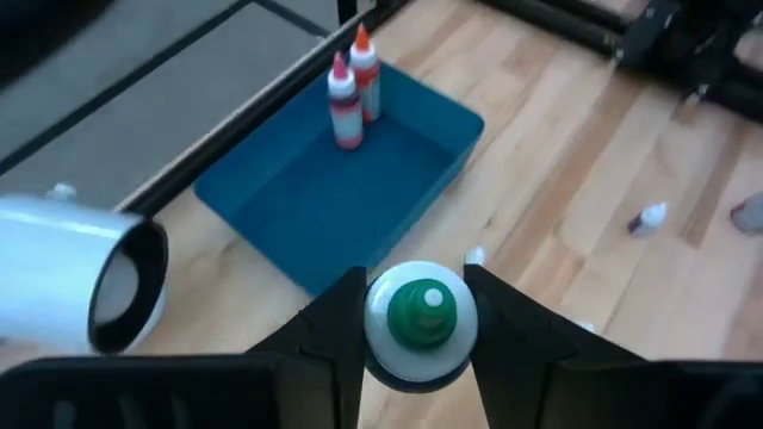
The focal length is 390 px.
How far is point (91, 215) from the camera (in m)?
0.288
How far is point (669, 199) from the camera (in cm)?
43.4
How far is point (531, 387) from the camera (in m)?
0.064
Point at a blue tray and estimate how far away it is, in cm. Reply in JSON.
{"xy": [292, 204], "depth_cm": 44.1}
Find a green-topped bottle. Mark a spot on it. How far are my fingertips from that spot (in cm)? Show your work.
Where the fingertips would meet: at (420, 286), depth ≈ 11.0 cm
Green-topped bottle: at (420, 312), depth ≈ 8.0 cm
Forward = object depth - fingertip depth = 8.0 - 11.0 = -3.0 cm
Right of the fingertips ≈ -0.3 cm
Down from the fingertips ≈ 0.0 cm
Straight-line distance = √(forward² + right² + down²) = √((-3.0)² + (-0.3)² + 0.0²) = 3.0 cm
